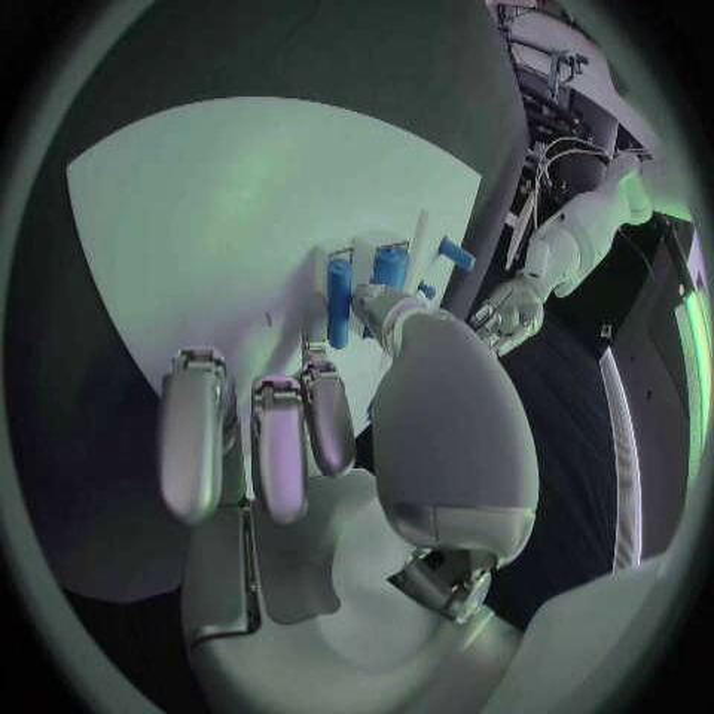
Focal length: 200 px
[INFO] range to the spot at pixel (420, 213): 16.6 centimeters
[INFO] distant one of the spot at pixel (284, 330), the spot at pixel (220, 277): the spot at pixel (284, 330)
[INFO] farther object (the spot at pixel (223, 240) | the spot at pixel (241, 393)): the spot at pixel (241, 393)
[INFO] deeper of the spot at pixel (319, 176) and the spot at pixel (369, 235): the spot at pixel (369, 235)
